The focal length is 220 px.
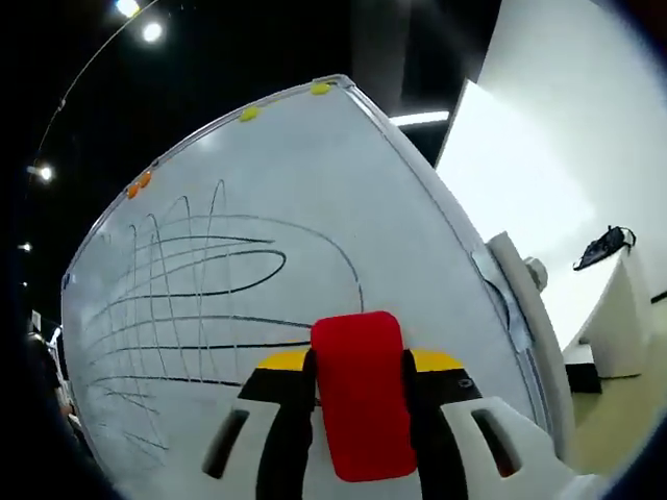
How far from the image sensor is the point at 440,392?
0.07 m

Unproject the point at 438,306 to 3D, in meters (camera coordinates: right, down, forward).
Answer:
(0.055, 0.035, 0.133)

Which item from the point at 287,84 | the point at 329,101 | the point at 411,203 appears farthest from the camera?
the point at 287,84

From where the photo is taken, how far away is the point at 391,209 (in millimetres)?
161

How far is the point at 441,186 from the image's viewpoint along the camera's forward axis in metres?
0.17

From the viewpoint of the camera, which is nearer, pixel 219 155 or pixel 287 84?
pixel 219 155

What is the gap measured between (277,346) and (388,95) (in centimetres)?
208.9

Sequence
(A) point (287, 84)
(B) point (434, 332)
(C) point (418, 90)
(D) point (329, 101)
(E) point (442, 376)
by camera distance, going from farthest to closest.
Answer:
(C) point (418, 90) → (A) point (287, 84) → (D) point (329, 101) → (B) point (434, 332) → (E) point (442, 376)

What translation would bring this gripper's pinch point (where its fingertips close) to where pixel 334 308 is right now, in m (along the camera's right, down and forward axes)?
(-0.023, -0.020, 0.007)

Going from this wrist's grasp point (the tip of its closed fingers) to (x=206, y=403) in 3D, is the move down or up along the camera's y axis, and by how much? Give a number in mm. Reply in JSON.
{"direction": "down", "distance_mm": 57}

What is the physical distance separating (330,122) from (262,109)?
0.366ft

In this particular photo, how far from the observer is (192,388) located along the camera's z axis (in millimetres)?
111

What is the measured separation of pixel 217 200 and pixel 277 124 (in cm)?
11.2

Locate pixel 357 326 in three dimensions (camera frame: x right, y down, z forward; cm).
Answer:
(0.2, 3.8, 10.8)

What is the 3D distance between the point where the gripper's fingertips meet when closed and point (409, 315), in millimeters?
29

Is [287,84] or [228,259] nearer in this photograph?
[228,259]

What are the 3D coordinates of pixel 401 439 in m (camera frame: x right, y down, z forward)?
(0.024, 0.093, 0.078)

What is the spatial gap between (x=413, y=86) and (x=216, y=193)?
2.16 m

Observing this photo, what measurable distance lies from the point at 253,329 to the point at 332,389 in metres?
0.07

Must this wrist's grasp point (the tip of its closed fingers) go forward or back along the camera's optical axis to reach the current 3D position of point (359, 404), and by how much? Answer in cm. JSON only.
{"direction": "back", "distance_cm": 4.0}

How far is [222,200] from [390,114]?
6.763ft

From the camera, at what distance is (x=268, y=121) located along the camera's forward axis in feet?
0.70

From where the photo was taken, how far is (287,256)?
0.490 ft

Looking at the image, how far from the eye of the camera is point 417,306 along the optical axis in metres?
0.13

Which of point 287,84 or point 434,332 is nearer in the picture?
point 434,332

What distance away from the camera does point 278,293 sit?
0.14 metres

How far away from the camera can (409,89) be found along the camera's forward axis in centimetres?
158.3
